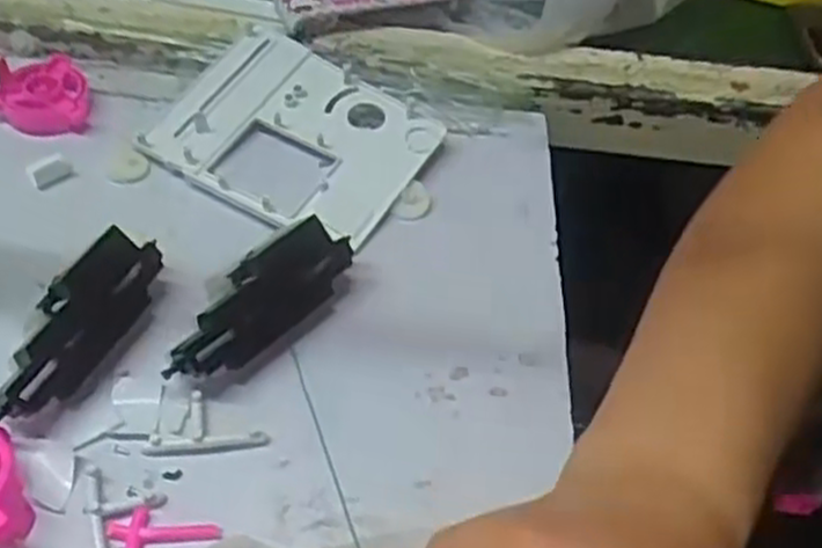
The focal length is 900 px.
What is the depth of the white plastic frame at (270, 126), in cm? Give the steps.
Opposite edges: (194, 83), (396, 198)
Physical span ~ 12.8 cm
Span in the image = sqrt((396 - 194)**2 + (198 - 83)**2) = 232 px
Depth = focal length * physical span / span in the image = 900 * 12.8 / 232 = 49.7 cm
